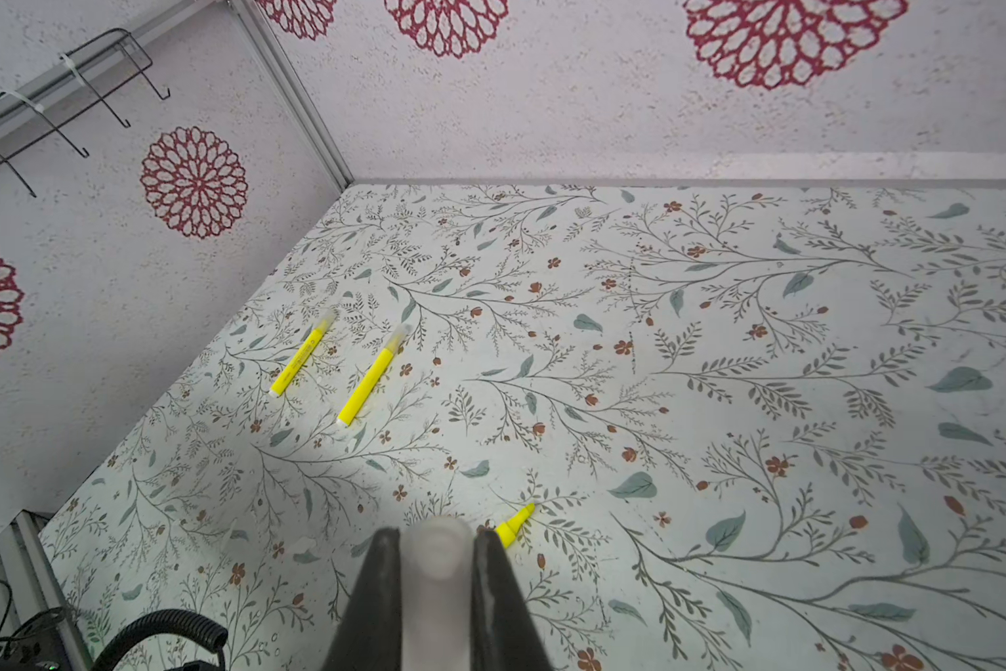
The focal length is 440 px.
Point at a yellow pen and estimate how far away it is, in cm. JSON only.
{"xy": [330, 313], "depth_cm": 63.5}
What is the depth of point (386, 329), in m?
0.570
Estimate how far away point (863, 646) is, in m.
0.245
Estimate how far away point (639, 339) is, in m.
0.420
